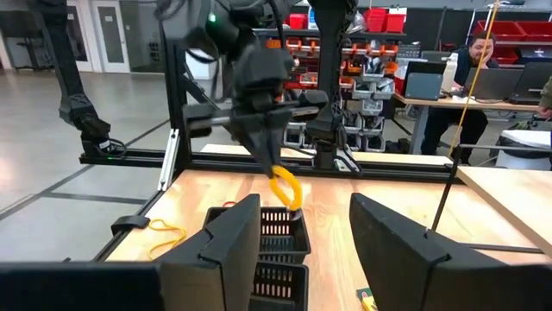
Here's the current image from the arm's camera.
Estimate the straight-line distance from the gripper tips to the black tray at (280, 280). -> I estimate 28.3 centimetres.
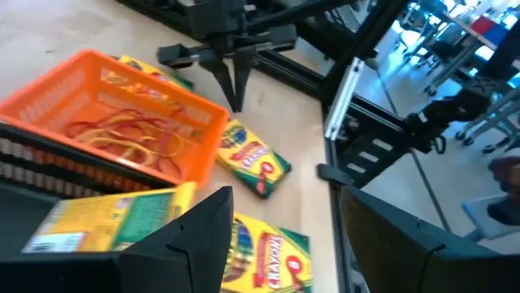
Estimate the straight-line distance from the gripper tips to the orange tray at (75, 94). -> I estimate 24.5 centimetres.
